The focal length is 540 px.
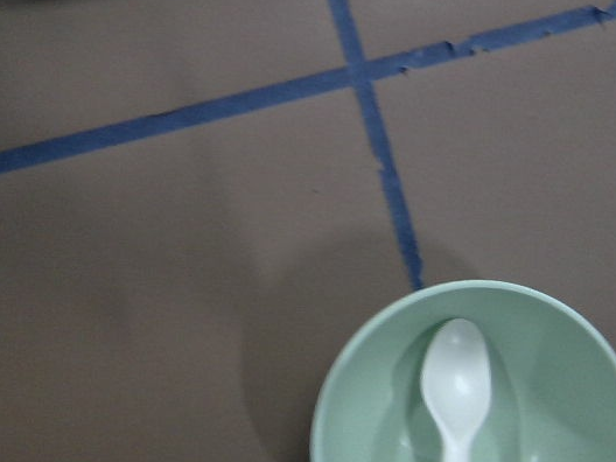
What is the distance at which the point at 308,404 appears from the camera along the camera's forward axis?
26.4 centimetres

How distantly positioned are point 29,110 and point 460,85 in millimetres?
204

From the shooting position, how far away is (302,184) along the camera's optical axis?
26.3 cm

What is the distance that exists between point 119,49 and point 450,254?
0.186 metres

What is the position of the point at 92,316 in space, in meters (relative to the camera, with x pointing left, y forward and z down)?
(0.101, 0.259, 0.040)

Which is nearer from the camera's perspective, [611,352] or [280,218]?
[611,352]

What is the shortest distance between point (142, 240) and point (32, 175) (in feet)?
0.192

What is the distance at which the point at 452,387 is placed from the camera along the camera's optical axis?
0.249 m

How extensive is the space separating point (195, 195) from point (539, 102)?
17.6cm

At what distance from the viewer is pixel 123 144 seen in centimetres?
25.9

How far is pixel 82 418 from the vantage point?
10.22 inches

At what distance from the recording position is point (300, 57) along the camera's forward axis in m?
0.262

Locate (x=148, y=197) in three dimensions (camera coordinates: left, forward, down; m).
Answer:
(0.075, 0.260, -0.016)

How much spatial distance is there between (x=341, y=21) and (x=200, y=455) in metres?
0.220

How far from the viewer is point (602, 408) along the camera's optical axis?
0.756 feet

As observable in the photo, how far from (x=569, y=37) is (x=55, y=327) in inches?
11.34

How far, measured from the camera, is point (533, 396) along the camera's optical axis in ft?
0.825

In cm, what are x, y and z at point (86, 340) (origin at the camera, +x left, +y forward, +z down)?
(10.3, 25.9, 5.1)

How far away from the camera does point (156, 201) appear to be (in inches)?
10.23

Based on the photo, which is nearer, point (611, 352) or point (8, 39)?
point (611, 352)
